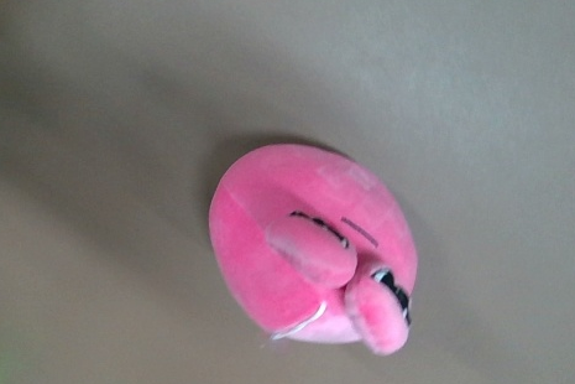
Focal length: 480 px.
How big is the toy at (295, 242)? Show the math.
Actual size ≈ 16.9 cm
Endpoints: (210, 229), (416, 261)
Size in the image = √((416 - 210)² + (261 - 229)²) = 208 px
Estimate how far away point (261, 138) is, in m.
0.456
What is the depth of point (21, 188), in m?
0.533
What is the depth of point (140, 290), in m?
0.544
